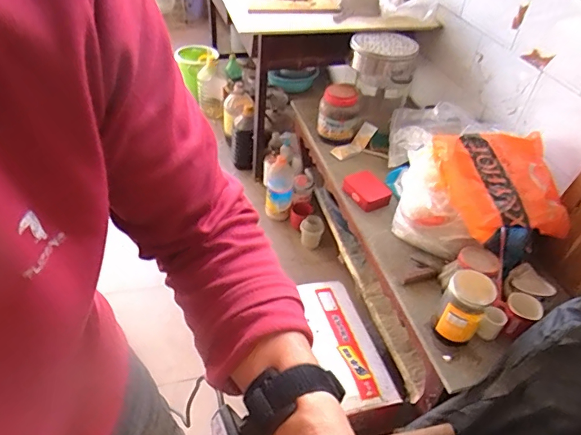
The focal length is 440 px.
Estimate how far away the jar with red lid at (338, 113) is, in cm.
163.1
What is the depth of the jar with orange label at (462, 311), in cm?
98.6
